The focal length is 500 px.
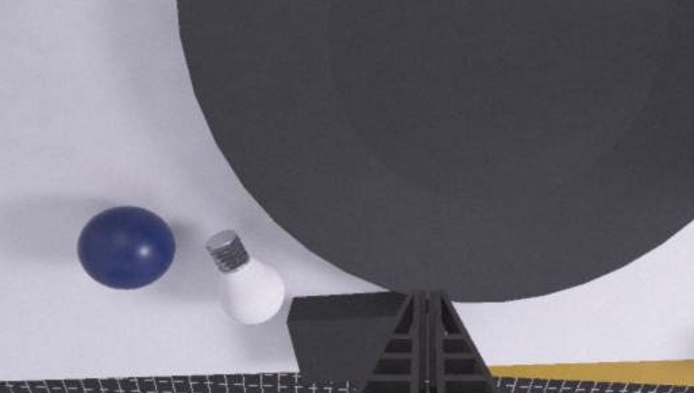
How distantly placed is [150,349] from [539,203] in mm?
262

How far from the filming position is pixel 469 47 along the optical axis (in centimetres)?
22.3

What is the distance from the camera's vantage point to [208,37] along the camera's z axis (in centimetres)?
21.9

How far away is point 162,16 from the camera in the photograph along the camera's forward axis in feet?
0.78

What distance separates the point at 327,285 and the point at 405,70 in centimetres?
13.7

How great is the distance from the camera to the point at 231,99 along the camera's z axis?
232 mm

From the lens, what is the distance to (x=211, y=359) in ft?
1.12

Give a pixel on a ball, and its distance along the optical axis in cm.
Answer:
(126, 247), 25.3 cm

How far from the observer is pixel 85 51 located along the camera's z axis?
9.79 inches

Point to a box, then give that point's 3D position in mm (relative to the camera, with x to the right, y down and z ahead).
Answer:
(343, 332), at (-1, 80, 288)

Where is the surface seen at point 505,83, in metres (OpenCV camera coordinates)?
(0.075, -0.053, 0.228)

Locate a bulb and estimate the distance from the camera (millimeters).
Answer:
[245,281], 270 millimeters

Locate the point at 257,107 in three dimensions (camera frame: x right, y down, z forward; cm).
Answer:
(-3.8, -3.9, 23.6)

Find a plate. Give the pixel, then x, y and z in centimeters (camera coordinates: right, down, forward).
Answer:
(496, 80), at (7.0, -5.4, 22.8)

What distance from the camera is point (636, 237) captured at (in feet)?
0.80

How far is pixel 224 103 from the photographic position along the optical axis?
0.23m
